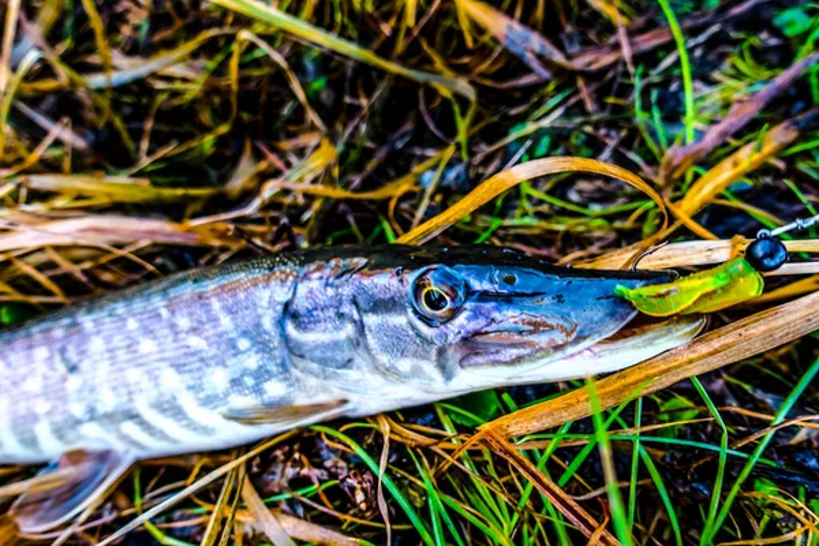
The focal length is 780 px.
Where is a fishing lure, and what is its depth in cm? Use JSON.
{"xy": [715, 279], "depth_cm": 22.6}
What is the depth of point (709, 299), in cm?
22.8
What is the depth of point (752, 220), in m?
0.323
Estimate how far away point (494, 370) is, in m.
0.256
